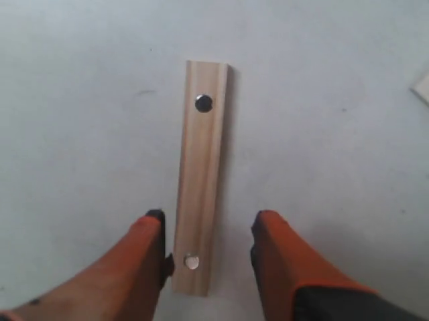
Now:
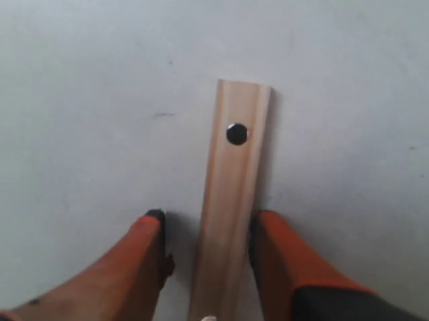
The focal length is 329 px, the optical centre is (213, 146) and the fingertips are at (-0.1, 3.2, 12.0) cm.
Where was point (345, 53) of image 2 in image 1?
[285, 33]
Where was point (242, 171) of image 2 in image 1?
[210, 134]
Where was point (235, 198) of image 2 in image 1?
[205, 158]
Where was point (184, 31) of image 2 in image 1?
[160, 24]
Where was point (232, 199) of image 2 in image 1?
[203, 159]
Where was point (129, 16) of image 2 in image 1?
[116, 14]
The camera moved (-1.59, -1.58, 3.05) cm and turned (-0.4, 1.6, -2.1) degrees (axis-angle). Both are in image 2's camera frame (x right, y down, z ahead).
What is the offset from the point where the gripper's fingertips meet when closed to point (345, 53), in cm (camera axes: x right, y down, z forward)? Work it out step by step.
Match in image 1: (285, 33)
Lens distortion: small
Corrected for the turn = (285, 33) rotated by (0.4, -1.6, 2.1) degrees = (280, 34)
Parallax in x = 280 − 345 = -65 px
Pixels from centre = 280 − 213 = 67 px
Depth = (focal length × move right − pixels from centre × move ahead) / parallax = (329 × (-1.59) − 67 × 3.05) / (-65) = (-523.11 − 204.35) / (-65) = -727.46 / (-65) = 11.2 cm
Right of the camera = (x − centre x) × depth / focal length = (345 − 213) × 11.2 / 329 = 4.5 cm
Down from the camera = (y − centre y) × depth / focal length = (53 − 146) × 11.2 / 329 = -3.2 cm
Offset = (right, down, depth) − fingertips = (4.5, -3.2, 11.2) − (-0.1, 3.2, 12.0) = (4.6, -6.4, -0.8) cm
Between the fingers? no
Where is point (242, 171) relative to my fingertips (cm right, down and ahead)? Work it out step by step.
Match in image 1: (210, 134)
Lens distortion: small
Corrected for the turn = (210, 134) rotated by (0.4, -1.6, 2.1) degrees = (201, 131)
Parallax in x = 201 − 242 = -41 px
Pixels from centre = 201 − 213 = -12 px
Depth = (focal length × move right − pixels from centre × move ahead) / parallax = (329 × (-1.59) − (-12) × 3.05) / (-41) = (-523.11 − (-36.6)) / (-41) = -486.51 / (-41) = 11.9 cm
Right of the camera = (x − centre x) × depth / focal length = (242 − 213) × 11.9 / 329 = 1.0 cm
Down from the camera = (y − centre y) × depth / focal length = (171 − 146) × 11.9 / 329 = 0.9 cm
Offset = (right, down, depth) − fingertips = (1.0, 0.9, 11.9) − (-0.1, 3.2, 12.0) = (1.1, -2.3, -0.1) cm
Between the fingers? no
